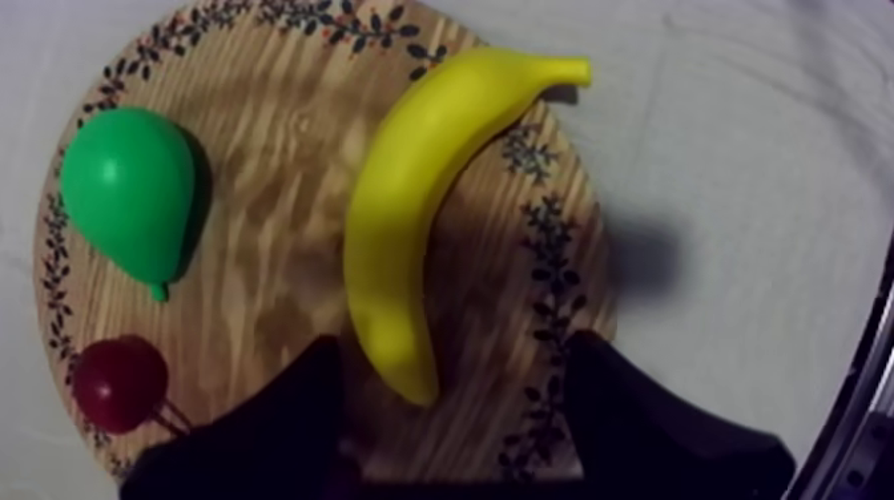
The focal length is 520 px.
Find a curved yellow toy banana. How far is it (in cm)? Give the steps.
Position in the image: (411, 200)
Opposite edges: (364, 351), (511, 50)
Apparent span = sqrt((511 - 364)**2 + (351 - 50)**2) = 335 px
Physical span ~ 13.6 cm
Distance = focal length * physical span / apparent span = 520 * 13.6 / 335 = 21.1 cm
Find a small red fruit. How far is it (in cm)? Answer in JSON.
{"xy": [119, 382], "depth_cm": 21.3}
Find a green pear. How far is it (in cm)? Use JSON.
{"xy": [125, 186], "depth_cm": 18.7}
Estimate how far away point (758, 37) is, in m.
0.206
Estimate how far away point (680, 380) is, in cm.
22.3
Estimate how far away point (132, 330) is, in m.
0.254
